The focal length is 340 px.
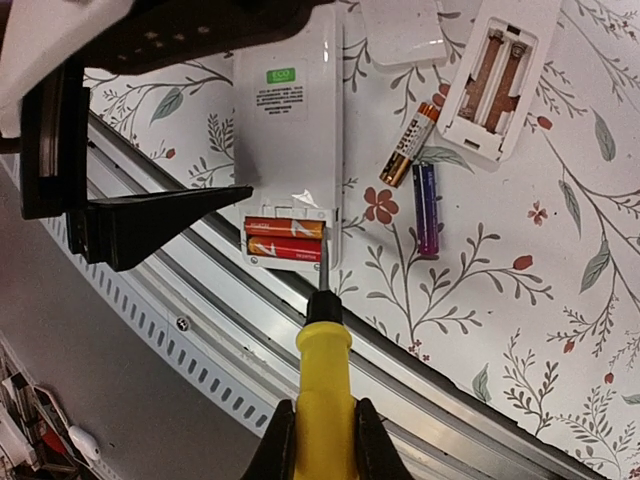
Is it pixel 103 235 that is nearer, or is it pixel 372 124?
pixel 103 235

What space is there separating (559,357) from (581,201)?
88mm

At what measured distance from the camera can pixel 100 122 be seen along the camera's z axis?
0.219 m

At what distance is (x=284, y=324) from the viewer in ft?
0.658

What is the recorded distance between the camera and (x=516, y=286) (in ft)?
0.508

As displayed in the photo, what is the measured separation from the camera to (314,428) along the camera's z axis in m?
0.075

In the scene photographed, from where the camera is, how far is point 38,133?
7.1 centimetres

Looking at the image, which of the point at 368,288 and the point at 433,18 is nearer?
the point at 433,18

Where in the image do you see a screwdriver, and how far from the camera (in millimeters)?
[322,375], 91 millimeters

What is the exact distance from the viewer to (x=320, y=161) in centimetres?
15.8

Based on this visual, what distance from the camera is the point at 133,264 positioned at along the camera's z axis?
9.9 cm

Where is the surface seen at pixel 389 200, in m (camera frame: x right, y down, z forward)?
(0.034, -0.019, 0.167)

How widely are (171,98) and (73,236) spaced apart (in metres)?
0.120

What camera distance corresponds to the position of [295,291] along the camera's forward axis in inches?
7.64

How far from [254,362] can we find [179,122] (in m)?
0.162

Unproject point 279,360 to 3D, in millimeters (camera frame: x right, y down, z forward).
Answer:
(-27, 78, 207)

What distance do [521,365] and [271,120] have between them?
18.9 centimetres

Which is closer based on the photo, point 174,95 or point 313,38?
point 313,38
